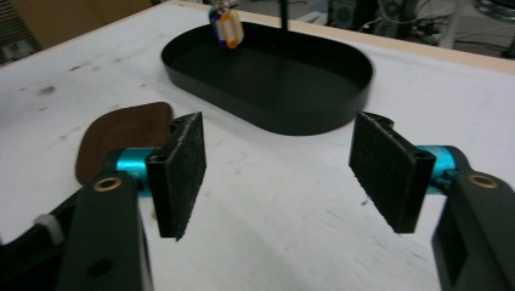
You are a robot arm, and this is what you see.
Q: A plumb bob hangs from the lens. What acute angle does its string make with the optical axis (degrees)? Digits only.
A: 45
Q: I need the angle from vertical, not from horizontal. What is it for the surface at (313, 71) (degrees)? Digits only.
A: 89
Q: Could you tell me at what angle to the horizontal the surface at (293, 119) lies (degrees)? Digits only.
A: 88
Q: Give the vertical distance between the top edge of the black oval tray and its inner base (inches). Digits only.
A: 1.1
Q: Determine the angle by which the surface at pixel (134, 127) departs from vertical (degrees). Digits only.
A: 88
